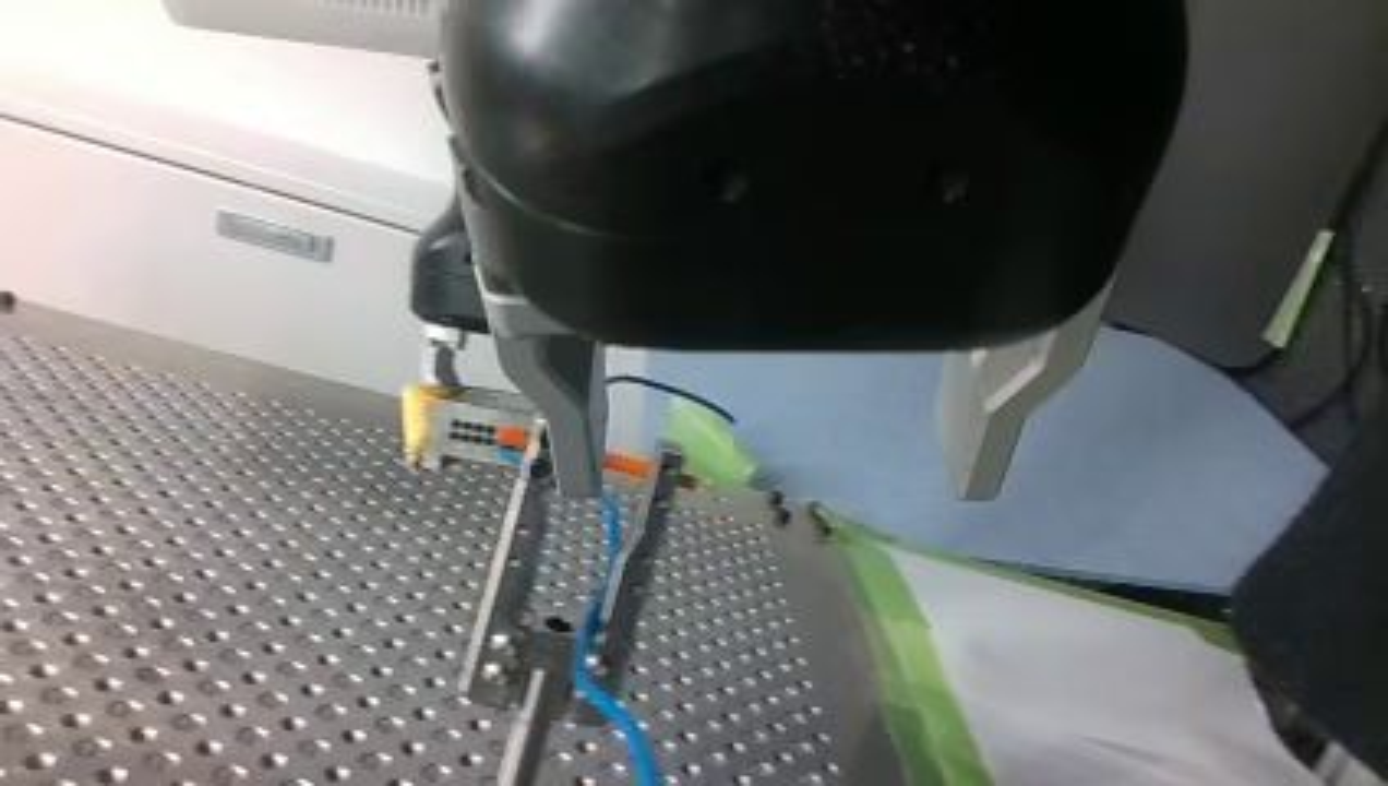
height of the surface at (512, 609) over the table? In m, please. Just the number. 0.125
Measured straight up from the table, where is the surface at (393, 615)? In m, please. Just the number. 0.000
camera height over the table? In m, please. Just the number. 0.229
